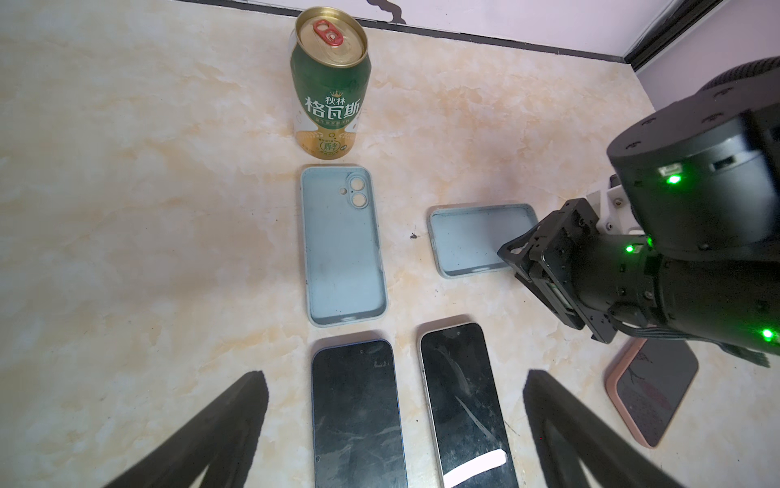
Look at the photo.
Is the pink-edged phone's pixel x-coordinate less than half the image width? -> no
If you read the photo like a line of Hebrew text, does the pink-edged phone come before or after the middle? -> before
